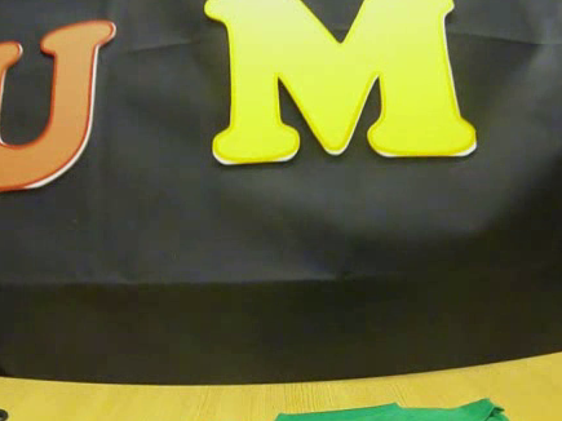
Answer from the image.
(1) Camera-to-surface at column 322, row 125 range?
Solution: 52.8 cm
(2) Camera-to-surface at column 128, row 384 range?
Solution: 52.7 cm
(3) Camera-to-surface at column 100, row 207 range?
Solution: 52.2 cm
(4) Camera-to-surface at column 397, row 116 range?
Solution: 52.8 cm
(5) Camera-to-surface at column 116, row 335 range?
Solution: 51.6 cm
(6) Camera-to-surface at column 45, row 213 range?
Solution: 51.8 cm
